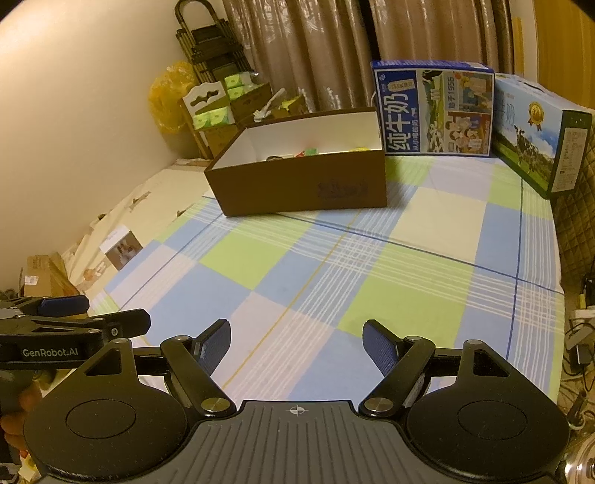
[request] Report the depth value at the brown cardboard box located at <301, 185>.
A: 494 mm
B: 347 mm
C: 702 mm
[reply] A
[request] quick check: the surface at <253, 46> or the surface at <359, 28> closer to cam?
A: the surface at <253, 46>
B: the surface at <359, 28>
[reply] B
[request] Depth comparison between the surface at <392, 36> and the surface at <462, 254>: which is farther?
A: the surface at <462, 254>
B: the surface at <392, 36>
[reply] B
